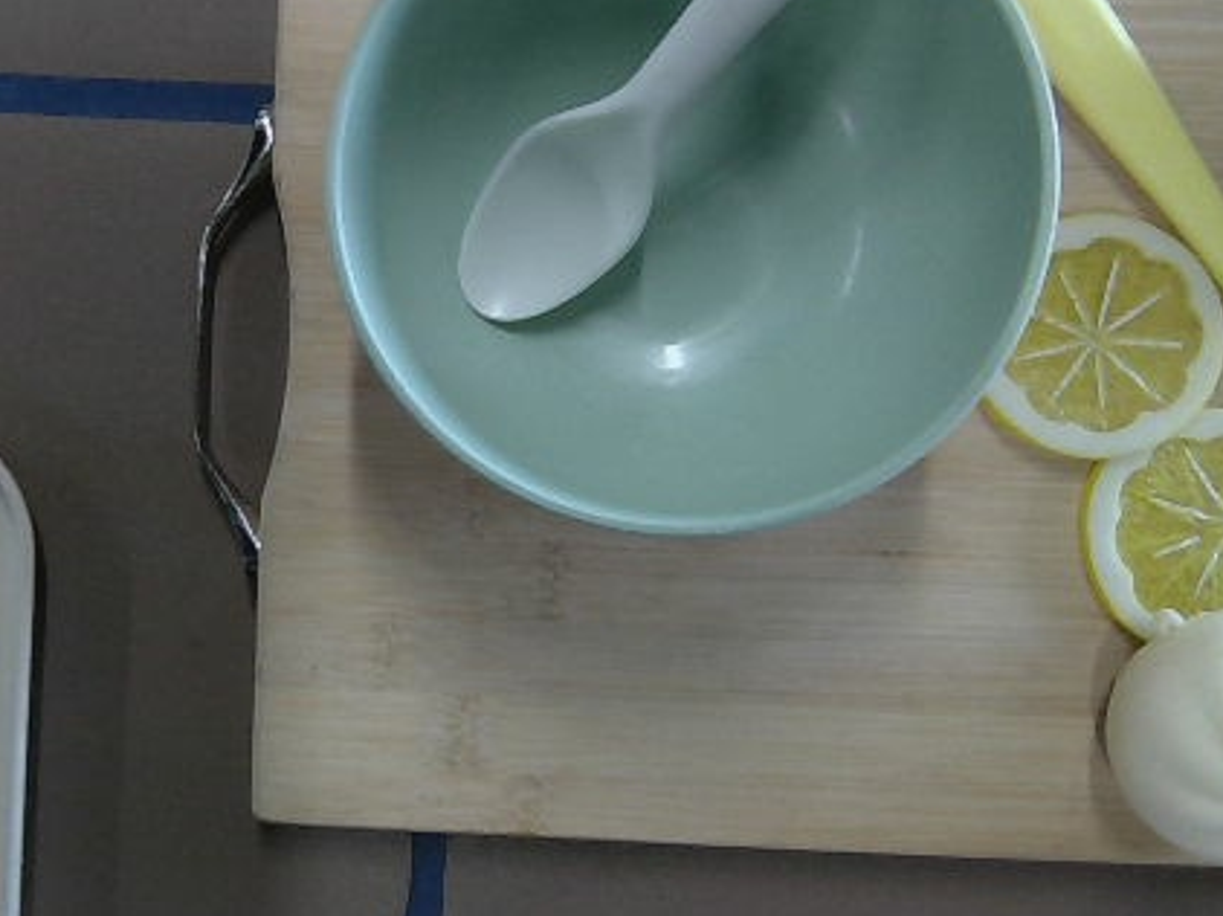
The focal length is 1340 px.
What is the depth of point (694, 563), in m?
0.325
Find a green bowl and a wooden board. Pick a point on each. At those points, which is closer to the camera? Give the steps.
Green bowl: pixel (824, 294), depth ≈ 29.4 cm
Wooden board: pixel (873, 676), depth ≈ 32.4 cm
Depths: 29.4 < 32.4
Closer: green bowl
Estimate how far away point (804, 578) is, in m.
0.324
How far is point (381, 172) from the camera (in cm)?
27.6
